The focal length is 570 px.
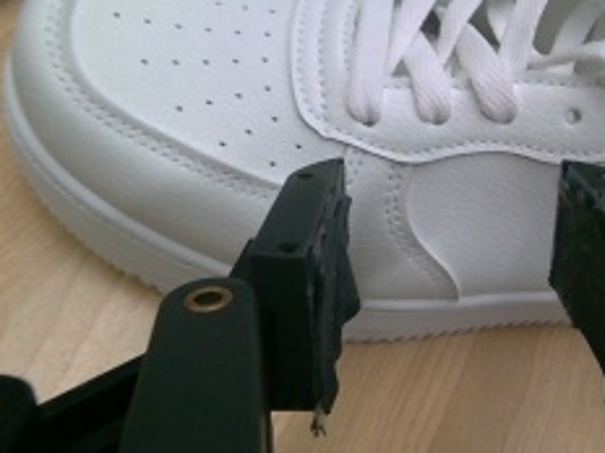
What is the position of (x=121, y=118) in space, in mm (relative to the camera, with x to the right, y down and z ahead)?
(-41, -25, 140)

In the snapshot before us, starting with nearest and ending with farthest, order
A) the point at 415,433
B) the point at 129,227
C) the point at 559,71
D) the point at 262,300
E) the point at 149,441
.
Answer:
the point at 149,441
the point at 262,300
the point at 559,71
the point at 129,227
the point at 415,433

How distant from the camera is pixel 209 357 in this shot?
66 millimetres

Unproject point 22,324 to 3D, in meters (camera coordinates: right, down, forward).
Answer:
(-0.074, 0.026, 0.168)

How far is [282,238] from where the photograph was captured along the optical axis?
82mm

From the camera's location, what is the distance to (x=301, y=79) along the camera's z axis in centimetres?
13.9

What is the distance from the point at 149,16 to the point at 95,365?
0.308ft

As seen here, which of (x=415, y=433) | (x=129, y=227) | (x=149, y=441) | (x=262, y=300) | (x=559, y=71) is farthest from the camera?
(x=415, y=433)

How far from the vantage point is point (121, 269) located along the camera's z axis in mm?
178

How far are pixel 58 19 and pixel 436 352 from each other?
0.142 meters

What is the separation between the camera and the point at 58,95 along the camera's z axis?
141 millimetres

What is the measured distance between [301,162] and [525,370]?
11.0 centimetres

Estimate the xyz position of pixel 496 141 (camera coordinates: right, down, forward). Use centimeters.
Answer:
(4.7, -2.1, 13.2)

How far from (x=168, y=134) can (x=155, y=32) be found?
0.027 meters

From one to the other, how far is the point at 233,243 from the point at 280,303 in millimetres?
68

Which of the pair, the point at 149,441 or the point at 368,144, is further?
the point at 368,144

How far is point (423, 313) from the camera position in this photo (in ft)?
0.522

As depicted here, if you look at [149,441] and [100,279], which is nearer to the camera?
[149,441]

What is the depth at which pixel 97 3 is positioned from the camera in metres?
0.146

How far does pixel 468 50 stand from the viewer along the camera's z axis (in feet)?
0.435

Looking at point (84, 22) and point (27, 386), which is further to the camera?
point (84, 22)

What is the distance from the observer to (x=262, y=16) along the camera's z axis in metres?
0.147

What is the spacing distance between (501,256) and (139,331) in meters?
0.104
